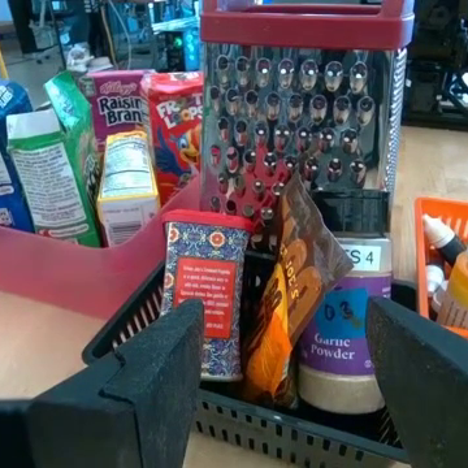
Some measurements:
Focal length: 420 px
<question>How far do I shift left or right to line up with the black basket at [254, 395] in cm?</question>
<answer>Best guess: 0.6 centimeters to the left.</answer>
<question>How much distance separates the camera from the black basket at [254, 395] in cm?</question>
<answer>The black basket at [254, 395] sits about 19.9 centimeters away.</answer>
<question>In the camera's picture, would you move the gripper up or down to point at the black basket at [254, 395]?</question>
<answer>Head down to aim at the black basket at [254, 395].</answer>
